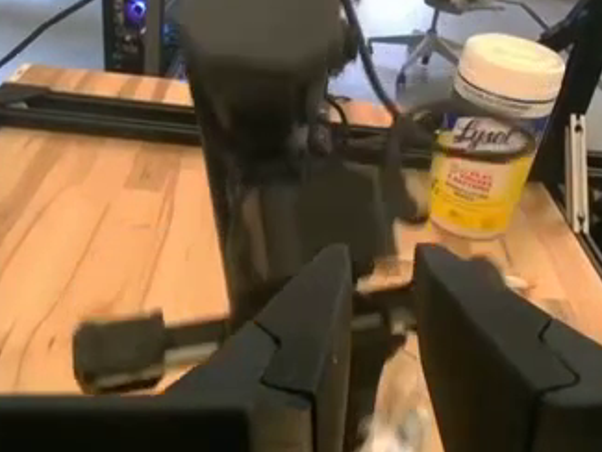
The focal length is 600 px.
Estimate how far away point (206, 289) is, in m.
0.564
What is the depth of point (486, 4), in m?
3.055
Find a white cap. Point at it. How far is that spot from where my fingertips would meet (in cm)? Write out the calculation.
Where the fingertips would meet: pixel (387, 260), depth ~ 11.0 cm
White cap: pixel (510, 65), depth ~ 59.6 cm
Ahead = object depth - fingertip depth = 59.6 - 11.0 = 48.6 cm
Right of the fingertips ~ 16.7 cm
Down from the fingertips ~ -10.8 cm
Distance = sqrt(ahead**2 + right**2 + down**2) = sqrt(48.6**2 + 16.7**2 + (-10.8)**2) = 52.5 cm
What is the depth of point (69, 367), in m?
0.469
